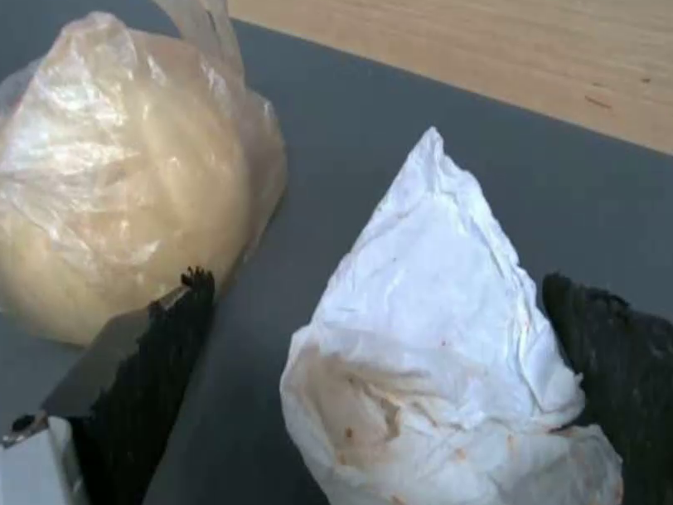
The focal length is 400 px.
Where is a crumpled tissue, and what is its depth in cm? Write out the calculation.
Location: (447, 386)
Edges: (296, 445), (550, 323)
Size in pixels = √((550 − 296)² + (445 − 323)²) = 282 px
Actual size ≈ 6.8 cm
Distance = focal length × actual size / size in pixels = 400 × 6.8 / 282 = 9.6 cm
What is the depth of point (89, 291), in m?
0.104
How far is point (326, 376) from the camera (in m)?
0.094
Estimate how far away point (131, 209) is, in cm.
10.2
